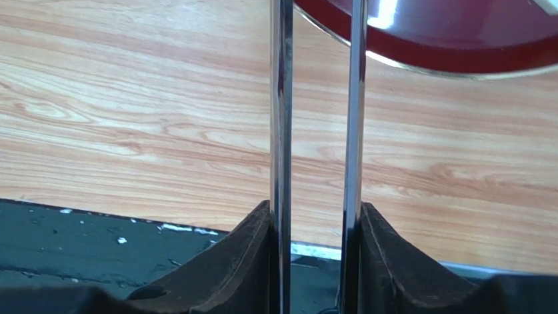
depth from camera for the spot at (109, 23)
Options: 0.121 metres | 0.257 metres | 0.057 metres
0.257 metres
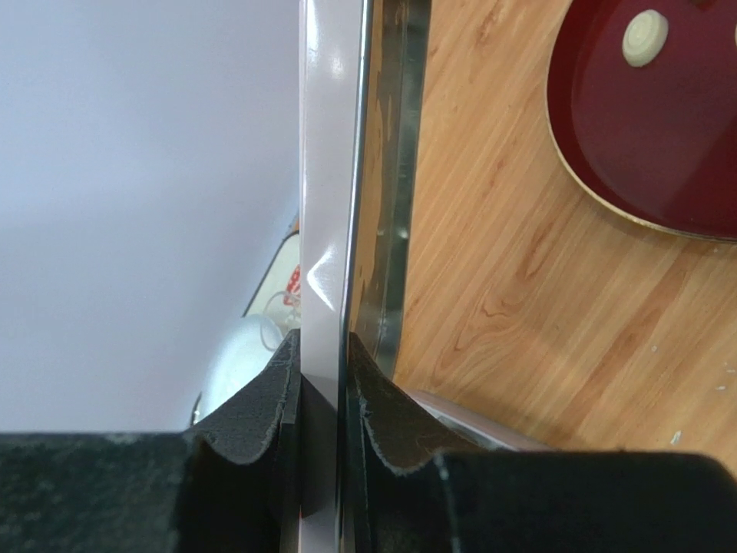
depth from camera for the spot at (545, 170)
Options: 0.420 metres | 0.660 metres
0.420 metres
